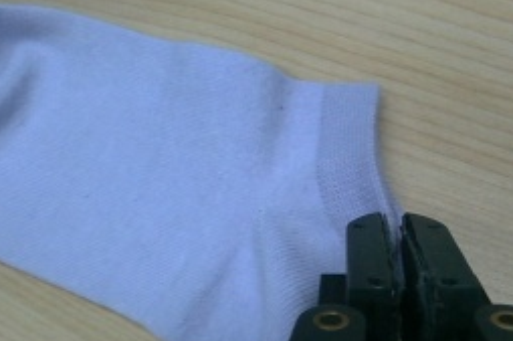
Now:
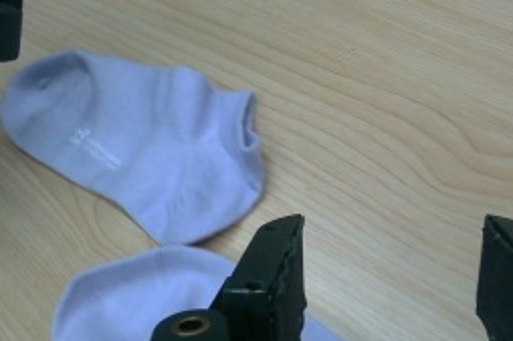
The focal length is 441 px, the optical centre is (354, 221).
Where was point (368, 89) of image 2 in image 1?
out of view
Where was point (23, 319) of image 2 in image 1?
out of view
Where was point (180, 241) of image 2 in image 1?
out of view
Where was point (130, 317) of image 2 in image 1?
out of view
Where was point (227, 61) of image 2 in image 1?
out of view
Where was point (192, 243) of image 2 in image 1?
out of view
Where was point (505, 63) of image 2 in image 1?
out of view
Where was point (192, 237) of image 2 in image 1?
out of view
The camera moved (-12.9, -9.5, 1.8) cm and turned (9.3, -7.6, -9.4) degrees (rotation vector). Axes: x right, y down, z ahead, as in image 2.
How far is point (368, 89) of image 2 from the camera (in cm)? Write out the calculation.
In image 1: out of view, so can't triangulate
Depth by eye ≈ 23.5 cm
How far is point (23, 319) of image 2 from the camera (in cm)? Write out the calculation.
In image 1: out of view, so can't triangulate
Depth by eye ≈ 18.8 cm
